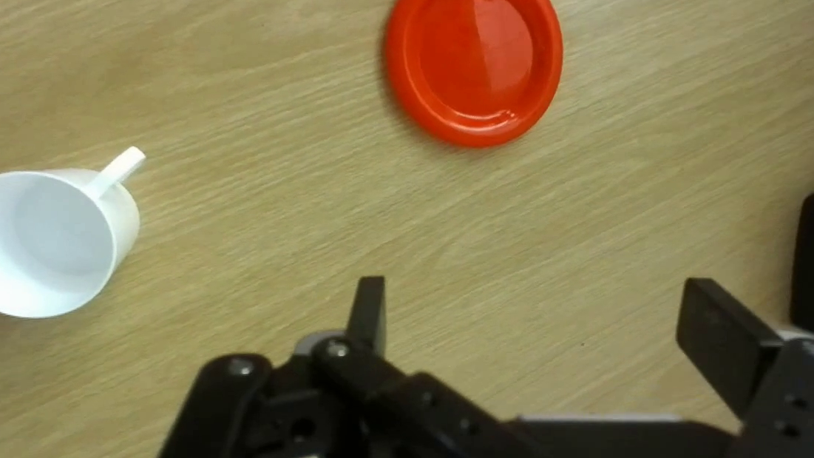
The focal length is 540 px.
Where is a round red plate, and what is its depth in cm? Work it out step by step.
Pixel: (473, 31)
Endpoints: (385, 54), (562, 54)
Apparent size = 562 - 385 = 177 px
Physical size: about 12.8 cm
Distance = focal length * physical size / apparent size = 540 * 12.8 / 177 = 39.1 cm
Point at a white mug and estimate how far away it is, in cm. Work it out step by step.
Pixel: (52, 218)
Endpoints: (43, 171), (71, 310)
Apparent size = sqrt((71 - 43)^2 + (310 - 171)^2) = 142 px
Physical size: about 7.4 cm
Distance = focal length * physical size / apparent size = 540 * 7.4 / 142 = 28.1 cm
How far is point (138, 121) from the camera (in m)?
0.33
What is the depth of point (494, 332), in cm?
43.2
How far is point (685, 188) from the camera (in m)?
0.46
